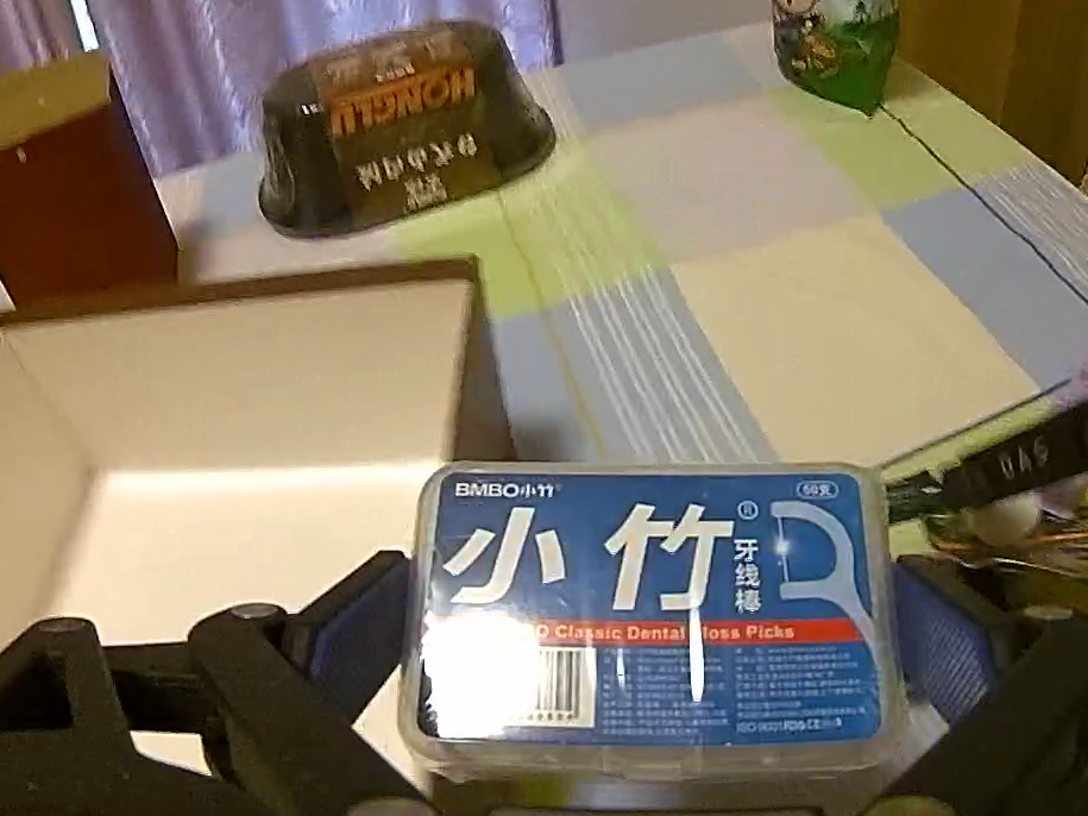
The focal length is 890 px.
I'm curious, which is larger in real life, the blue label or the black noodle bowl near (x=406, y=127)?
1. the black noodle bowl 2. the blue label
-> 1
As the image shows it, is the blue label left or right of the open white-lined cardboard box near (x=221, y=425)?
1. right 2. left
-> 1
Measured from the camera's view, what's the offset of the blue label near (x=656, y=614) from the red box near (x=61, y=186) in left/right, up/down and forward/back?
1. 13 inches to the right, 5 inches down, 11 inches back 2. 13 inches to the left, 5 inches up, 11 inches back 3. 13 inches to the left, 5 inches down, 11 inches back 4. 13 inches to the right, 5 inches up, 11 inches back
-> 1
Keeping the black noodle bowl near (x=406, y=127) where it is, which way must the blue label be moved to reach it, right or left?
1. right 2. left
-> 2
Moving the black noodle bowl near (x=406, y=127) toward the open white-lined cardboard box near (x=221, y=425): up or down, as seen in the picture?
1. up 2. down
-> 2
